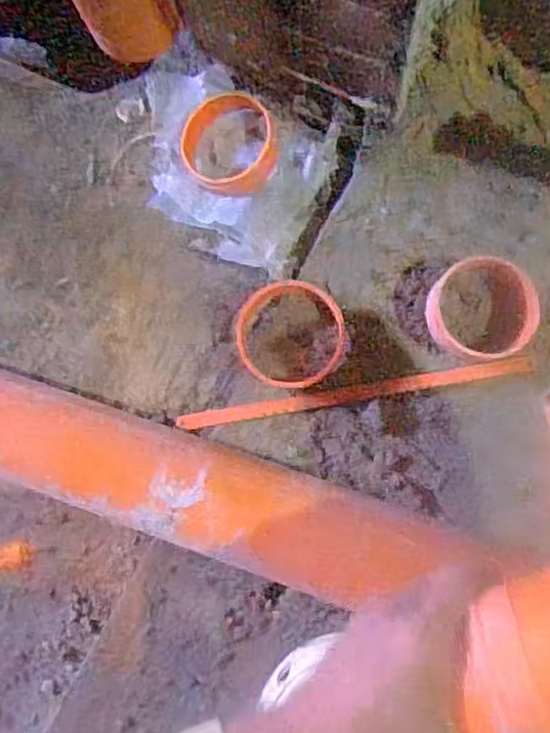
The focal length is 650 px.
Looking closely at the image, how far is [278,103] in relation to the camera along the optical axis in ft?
1.89

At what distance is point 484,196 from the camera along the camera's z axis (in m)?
0.56

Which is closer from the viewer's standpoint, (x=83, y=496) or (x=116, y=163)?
(x=83, y=496)

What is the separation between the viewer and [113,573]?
1.881ft

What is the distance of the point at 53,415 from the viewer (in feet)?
1.61

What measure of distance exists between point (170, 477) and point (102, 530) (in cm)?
15.3

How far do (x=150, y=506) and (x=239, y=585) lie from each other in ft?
0.38

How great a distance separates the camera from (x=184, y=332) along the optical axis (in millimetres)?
598

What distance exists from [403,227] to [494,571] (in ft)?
1.03

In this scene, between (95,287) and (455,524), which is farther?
(95,287)

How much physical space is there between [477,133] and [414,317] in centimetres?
17.9

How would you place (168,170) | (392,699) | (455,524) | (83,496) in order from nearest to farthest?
(392,699) < (83,496) < (455,524) < (168,170)

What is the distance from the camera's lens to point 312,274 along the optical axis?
1.829 ft

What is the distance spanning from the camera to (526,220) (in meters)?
0.55

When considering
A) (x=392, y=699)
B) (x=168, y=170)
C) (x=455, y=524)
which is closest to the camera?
(x=392, y=699)

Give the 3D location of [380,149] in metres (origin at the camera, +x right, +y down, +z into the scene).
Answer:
(0.094, -0.193, 0.567)

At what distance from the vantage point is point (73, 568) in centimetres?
58.0

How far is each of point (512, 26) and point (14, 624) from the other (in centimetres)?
67.3

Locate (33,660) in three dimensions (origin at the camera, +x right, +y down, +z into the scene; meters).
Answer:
(-0.210, 0.255, 0.578)

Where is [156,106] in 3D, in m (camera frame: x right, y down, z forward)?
(-0.115, -0.251, 0.617)

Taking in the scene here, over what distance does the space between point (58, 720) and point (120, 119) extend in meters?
0.54

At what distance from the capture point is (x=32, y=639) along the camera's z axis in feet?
1.90
